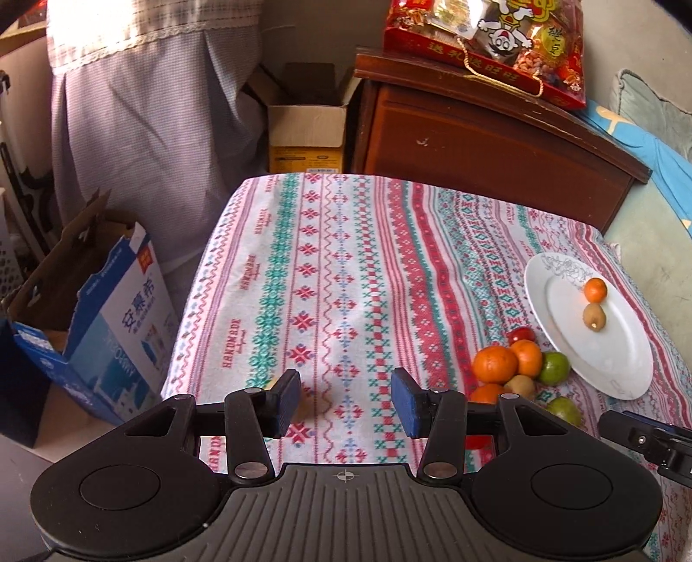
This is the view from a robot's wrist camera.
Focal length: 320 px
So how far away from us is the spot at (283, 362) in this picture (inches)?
Roughly 8.5 inches.

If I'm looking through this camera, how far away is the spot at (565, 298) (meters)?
Roughly 0.303 meters from the viewpoint.

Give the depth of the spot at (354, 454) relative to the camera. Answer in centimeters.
17.9 centimeters from the camera.

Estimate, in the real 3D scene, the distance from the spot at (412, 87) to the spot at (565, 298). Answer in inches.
11.6 inches or so.

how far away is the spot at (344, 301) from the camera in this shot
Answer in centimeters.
The spot at (344, 301) sits about 26.0 centimeters away.

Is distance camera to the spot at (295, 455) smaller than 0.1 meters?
no

